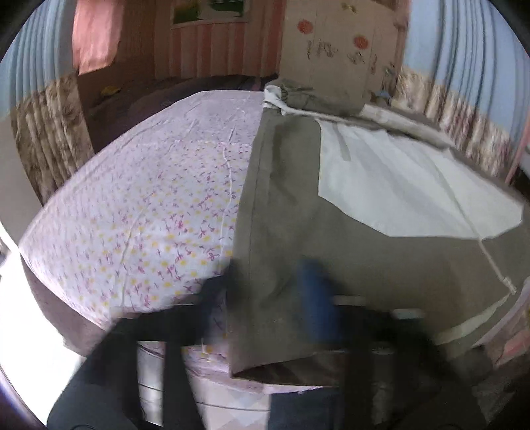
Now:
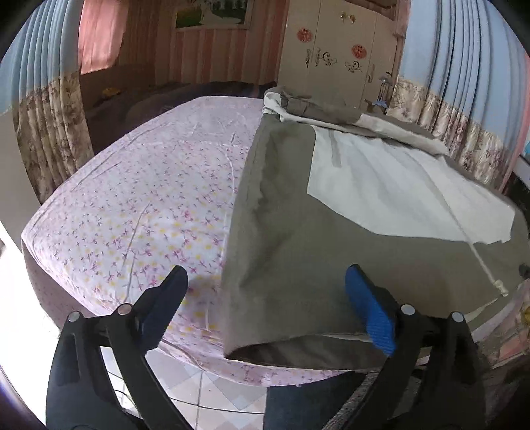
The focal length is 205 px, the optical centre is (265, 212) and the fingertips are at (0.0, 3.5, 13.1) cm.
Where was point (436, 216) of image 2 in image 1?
[445, 211]
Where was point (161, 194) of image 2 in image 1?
[153, 202]
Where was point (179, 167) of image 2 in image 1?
[173, 171]
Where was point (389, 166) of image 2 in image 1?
[396, 160]
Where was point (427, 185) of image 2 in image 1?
[435, 178]
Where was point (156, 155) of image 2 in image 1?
[150, 158]
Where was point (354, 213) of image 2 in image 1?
[366, 214]
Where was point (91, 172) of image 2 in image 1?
[85, 179]
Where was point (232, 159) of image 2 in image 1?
[230, 159]
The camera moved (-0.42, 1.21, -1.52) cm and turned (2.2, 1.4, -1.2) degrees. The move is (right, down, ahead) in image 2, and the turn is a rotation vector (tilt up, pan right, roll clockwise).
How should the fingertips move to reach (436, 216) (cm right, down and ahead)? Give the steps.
Same point in image 1: (445, 211)
Lens distortion: too large to triangulate
Estimated depth: about 17.9 cm
Right of the camera: about 20.2 cm
Down from the camera: about 0.5 cm
From the fingertips = (right, down, depth) - fingertips = (20.2, 0.5, 17.9) - (0.0, 3.5, 13.1) = (20.2, -3.0, 4.8) cm
Would closing now pinch that exact spot? no
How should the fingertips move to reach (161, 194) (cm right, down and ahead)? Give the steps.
Same point in image 1: (153, 202)
Lens distortion: too large to triangulate
Estimated depth: about 17.7 cm
Right of the camera: about -9.9 cm
Down from the camera: about -1.7 cm
From the fingertips = (right, down, depth) - fingertips = (-9.9, -1.7, 17.7) - (0.0, 3.5, 13.1) = (-9.9, -5.2, 4.6) cm
Would closing now pinch that exact spot? no
